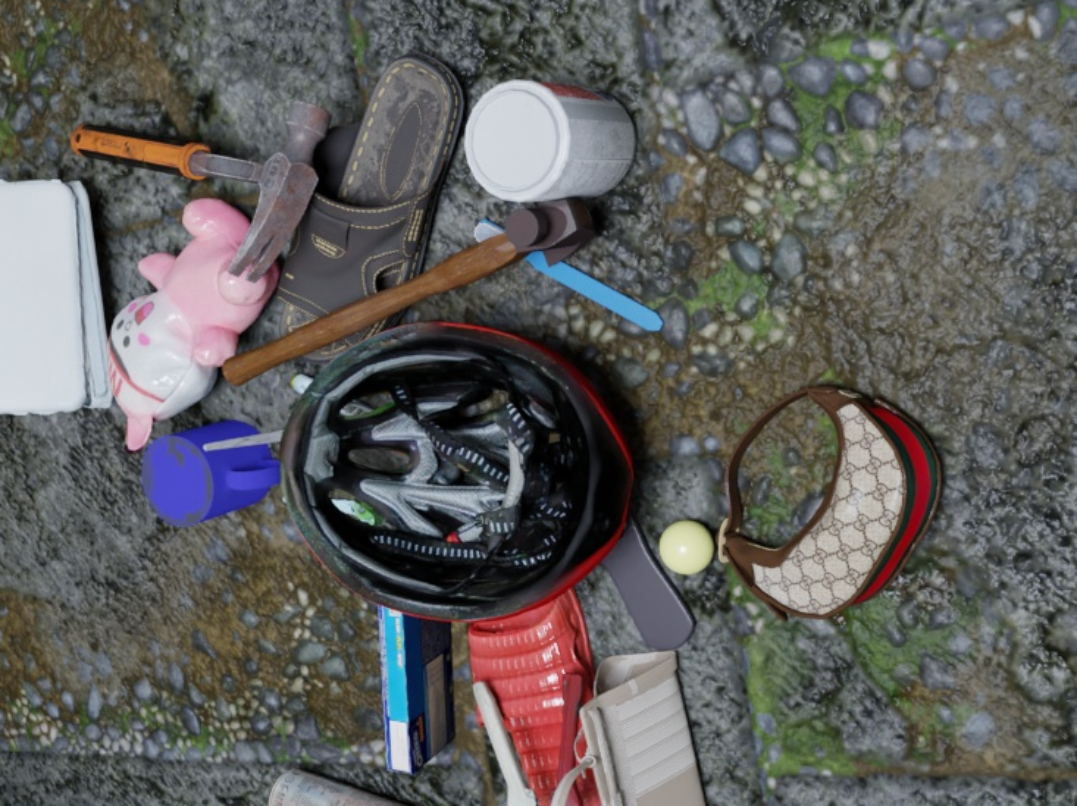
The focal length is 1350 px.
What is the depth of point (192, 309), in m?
1.115
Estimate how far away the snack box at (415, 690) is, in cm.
111.2
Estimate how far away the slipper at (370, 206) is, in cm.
105.9
